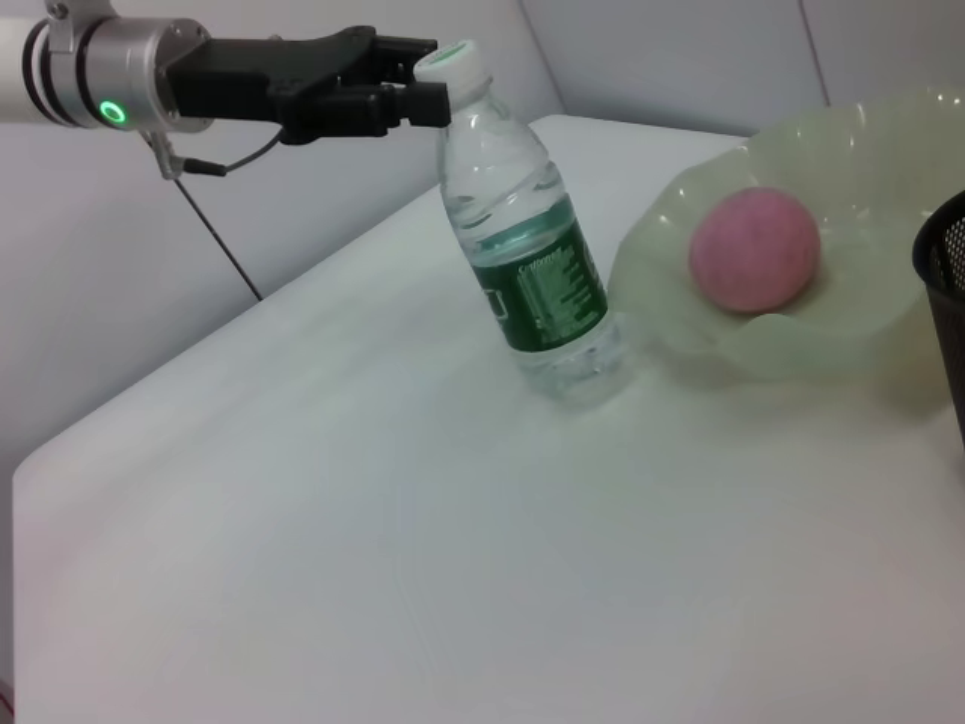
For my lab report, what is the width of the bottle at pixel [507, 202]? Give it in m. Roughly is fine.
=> Around 0.06 m across.
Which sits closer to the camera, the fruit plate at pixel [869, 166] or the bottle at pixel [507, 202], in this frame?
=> That's the bottle.
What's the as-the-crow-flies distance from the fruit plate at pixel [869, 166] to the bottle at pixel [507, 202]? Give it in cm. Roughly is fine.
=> roughly 22 cm
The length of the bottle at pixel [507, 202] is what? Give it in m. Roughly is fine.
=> Approximately 0.20 m.
